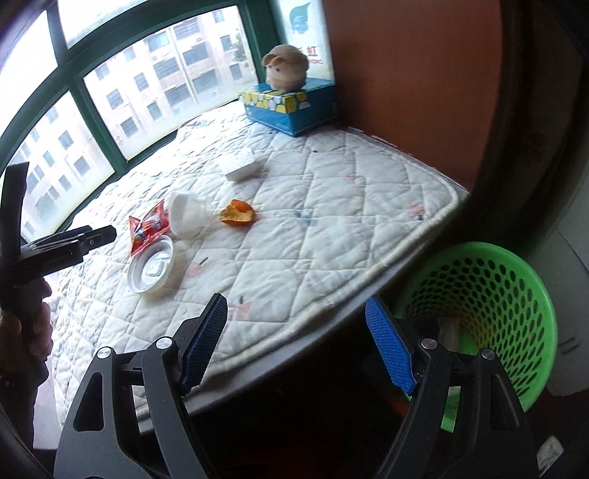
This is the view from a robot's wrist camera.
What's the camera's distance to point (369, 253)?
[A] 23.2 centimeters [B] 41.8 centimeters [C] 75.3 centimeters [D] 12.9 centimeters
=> A
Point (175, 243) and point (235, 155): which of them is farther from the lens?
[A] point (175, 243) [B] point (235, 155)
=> B
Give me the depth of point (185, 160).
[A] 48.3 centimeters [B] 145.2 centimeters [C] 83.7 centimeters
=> A
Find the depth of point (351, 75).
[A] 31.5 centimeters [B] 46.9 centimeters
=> A
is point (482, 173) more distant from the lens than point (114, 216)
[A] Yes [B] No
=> B
